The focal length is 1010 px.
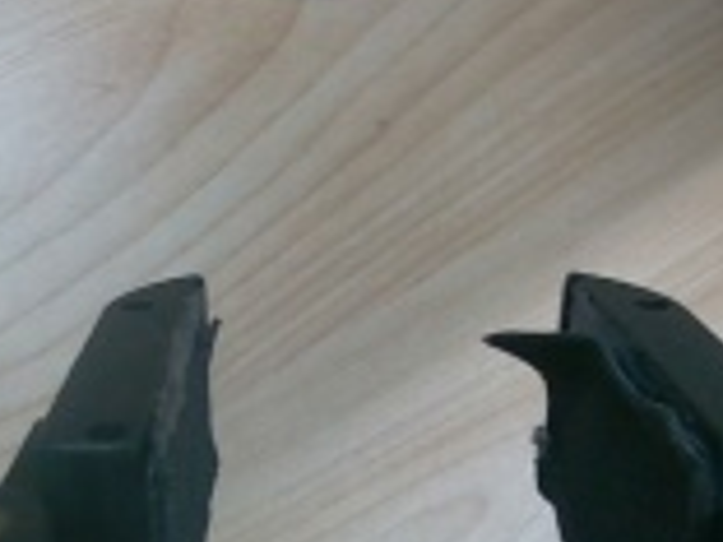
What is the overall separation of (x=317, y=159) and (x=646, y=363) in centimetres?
14.6

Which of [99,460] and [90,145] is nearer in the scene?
[99,460]

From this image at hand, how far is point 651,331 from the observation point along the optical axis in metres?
0.100

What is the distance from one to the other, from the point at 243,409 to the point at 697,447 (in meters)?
0.141

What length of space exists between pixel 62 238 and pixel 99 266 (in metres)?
0.010

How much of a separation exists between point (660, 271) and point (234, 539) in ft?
0.382

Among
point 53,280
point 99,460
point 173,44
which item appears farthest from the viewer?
point 173,44

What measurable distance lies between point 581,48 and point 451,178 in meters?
0.048

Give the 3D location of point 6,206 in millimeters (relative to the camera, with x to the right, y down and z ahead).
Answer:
(-77, -14, 216)

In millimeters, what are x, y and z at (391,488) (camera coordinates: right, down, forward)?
(6, 47, 213)

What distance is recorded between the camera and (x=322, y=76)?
238mm

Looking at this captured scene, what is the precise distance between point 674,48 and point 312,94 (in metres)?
0.091

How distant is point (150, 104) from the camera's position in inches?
9.01

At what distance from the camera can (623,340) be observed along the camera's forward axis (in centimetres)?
10.0

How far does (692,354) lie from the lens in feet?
0.310

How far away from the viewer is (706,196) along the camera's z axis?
0.247m

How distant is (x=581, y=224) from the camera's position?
239 millimetres

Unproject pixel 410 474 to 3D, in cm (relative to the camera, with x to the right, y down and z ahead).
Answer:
(1.0, 4.4, 21.5)

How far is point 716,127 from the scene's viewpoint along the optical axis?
0.831 ft

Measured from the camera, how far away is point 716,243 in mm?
244

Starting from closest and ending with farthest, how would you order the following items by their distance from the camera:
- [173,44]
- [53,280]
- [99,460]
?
[99,460], [53,280], [173,44]
